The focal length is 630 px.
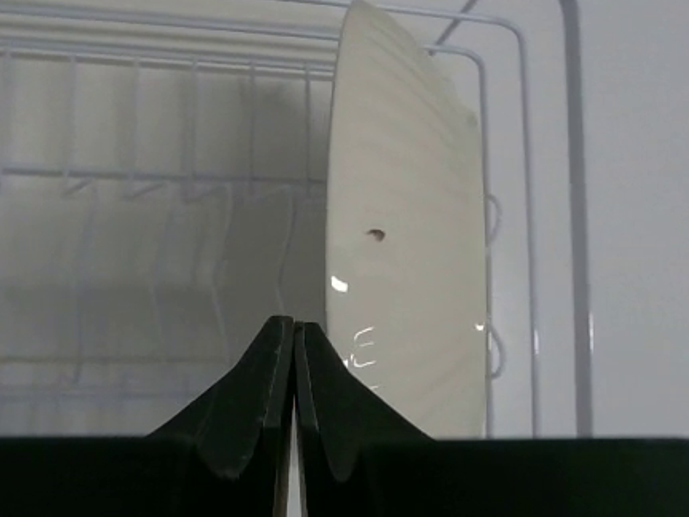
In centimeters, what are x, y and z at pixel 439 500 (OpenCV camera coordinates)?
(0.5, 1.2, 3.2)

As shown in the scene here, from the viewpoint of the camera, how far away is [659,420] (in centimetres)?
39.7

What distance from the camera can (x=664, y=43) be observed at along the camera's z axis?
0.417 m

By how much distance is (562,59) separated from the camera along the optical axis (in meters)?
0.397

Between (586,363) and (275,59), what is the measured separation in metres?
0.250

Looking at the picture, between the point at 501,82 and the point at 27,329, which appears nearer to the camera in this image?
the point at 27,329

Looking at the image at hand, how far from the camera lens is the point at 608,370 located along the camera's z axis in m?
0.390

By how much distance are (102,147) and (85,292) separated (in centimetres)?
7.7

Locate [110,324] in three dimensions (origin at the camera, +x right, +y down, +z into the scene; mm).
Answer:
(-120, 34, 316)

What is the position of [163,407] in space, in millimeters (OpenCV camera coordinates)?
(-94, 77, 320)

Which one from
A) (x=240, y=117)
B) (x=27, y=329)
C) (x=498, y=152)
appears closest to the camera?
(x=27, y=329)

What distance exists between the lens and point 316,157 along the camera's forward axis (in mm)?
351

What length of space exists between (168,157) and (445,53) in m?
0.175

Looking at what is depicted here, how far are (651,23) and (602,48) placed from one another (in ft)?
0.138

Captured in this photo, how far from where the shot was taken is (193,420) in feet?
0.281

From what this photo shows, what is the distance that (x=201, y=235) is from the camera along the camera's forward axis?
331 millimetres

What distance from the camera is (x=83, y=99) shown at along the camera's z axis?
12.58 inches

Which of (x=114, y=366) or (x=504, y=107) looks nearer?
(x=114, y=366)

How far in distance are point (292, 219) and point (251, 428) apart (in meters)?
0.266

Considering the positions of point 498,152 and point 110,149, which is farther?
point 498,152

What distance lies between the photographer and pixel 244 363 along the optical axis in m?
0.112

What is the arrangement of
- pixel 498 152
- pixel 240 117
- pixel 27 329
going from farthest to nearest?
1. pixel 498 152
2. pixel 240 117
3. pixel 27 329

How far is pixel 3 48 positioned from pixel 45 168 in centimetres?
6.7
